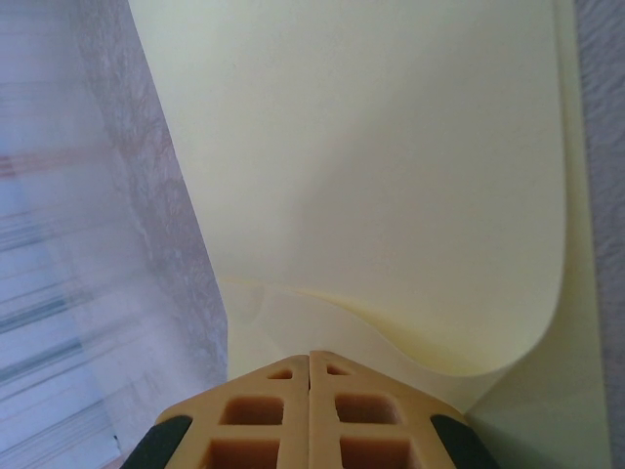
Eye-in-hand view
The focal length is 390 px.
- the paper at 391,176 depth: 2.4 in
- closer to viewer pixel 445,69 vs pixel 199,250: pixel 445,69
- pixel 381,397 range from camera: 2.8 in
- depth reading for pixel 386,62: 2.2 in
